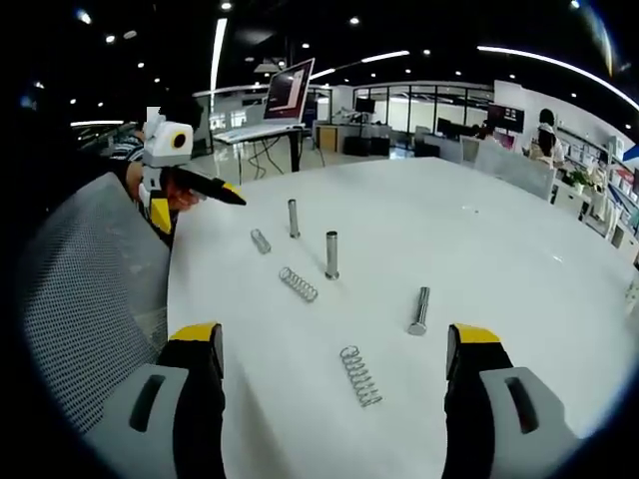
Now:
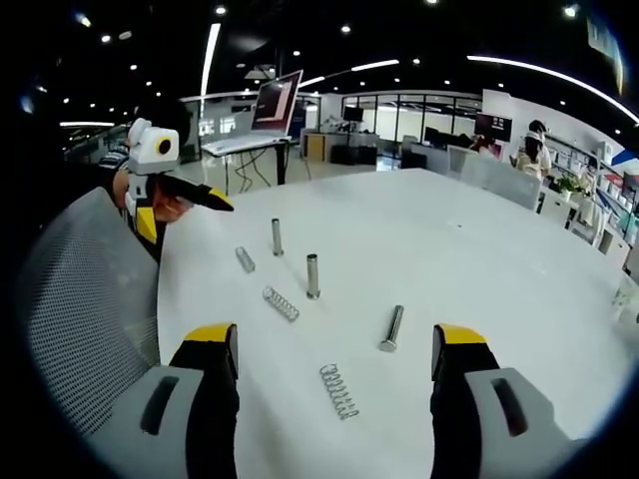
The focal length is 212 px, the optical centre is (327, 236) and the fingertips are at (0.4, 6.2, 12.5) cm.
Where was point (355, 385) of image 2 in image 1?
[379, 371]
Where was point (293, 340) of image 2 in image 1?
[310, 322]
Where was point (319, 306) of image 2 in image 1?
[339, 287]
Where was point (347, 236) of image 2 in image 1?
[365, 218]
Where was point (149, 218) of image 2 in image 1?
[163, 209]
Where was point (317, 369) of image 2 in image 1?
[337, 352]
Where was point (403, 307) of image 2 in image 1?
[429, 289]
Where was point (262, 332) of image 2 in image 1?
[277, 314]
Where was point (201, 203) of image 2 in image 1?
[213, 196]
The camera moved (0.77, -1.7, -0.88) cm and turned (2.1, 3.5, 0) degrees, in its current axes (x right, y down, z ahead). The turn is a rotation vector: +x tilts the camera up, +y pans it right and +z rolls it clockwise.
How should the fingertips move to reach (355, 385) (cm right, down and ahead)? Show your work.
Same point in image 1: (379, 371)
Lens distortion: too large to triangulate
Depth ≈ 14.9 cm
Right of the camera ≈ 2.5 cm
Down from the camera ≈ 12.9 cm
Offset = (right, down, depth) - fingertips = (2.5, 12.9, 14.9) - (0.4, 6.2, 12.5) = (2.1, 6.7, 2.4) cm
Between the fingers? no
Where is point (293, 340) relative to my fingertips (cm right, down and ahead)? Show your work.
Same point in image 1: (310, 322)
Lens distortion: small
Corrected for the turn = (310, 322) rotated by (-2.1, -3.5, 0) degrees = (297, 332)
Disparity in y = 332 - 340 = -8 px, too small to triangulate
Depth ≈ 19.2 cm
Right of the camera ≈ -3.5 cm
Down from the camera ≈ 10.4 cm
Offset = (right, down, depth) - fingertips = (-3.5, 10.4, 19.2) - (0.4, 6.2, 12.5) = (-3.9, 4.2, 6.7) cm
Between the fingers? no
